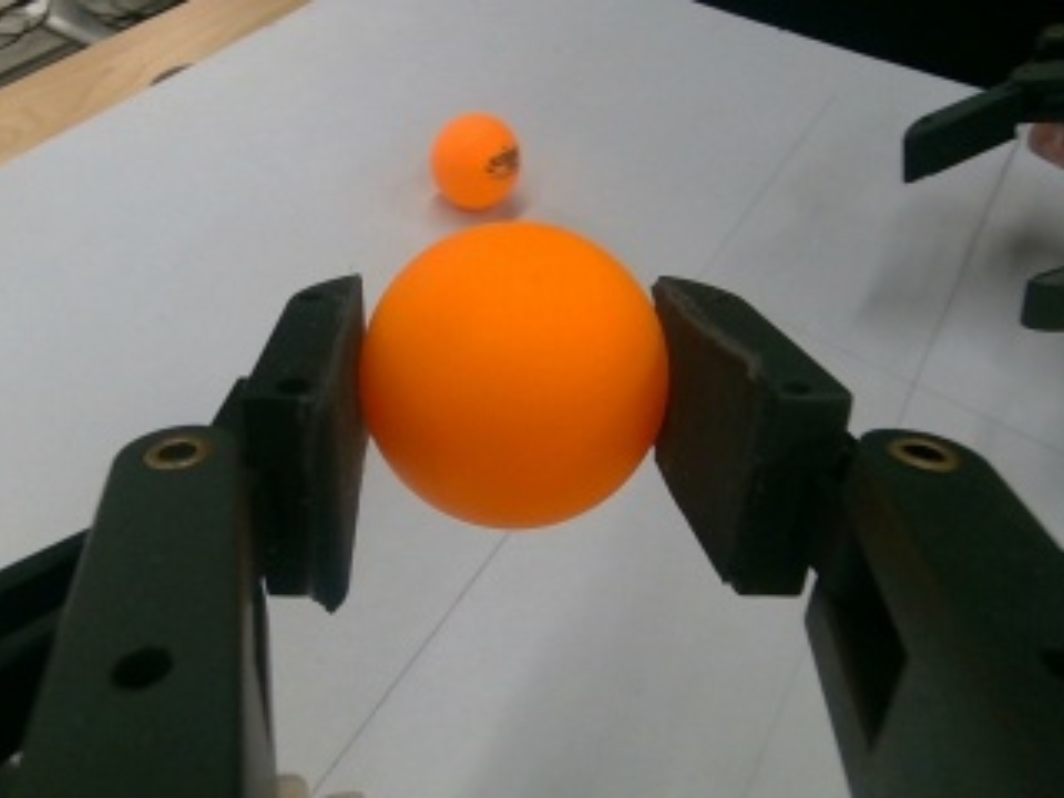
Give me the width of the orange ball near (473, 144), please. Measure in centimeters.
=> 3.7 centimetres
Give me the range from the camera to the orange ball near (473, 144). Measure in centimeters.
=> 30.3 centimetres
